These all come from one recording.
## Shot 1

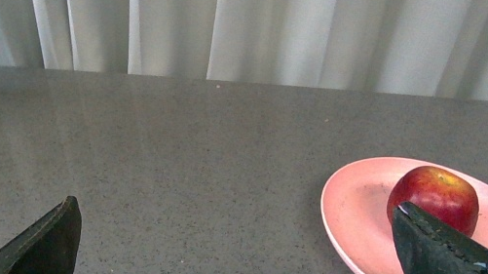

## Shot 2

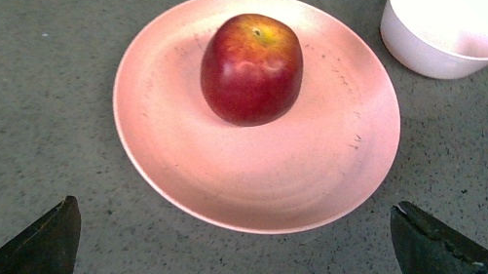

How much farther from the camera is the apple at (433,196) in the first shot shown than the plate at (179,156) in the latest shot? 6.3 cm
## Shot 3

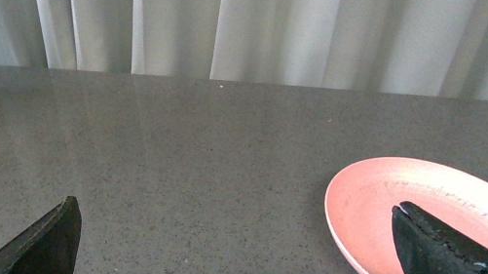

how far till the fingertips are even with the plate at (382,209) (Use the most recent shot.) roughly 25.9 cm
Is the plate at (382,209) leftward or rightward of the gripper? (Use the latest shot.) right
